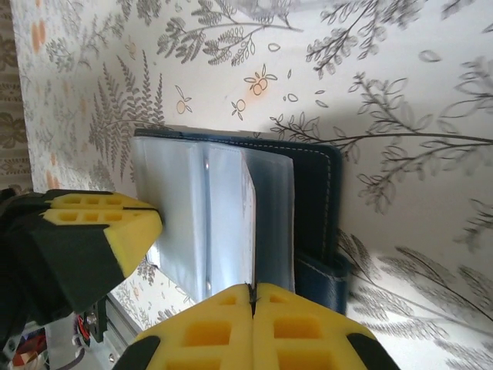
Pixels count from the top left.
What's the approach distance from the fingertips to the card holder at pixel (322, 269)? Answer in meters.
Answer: ~0.020 m
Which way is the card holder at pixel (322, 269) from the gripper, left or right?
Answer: right
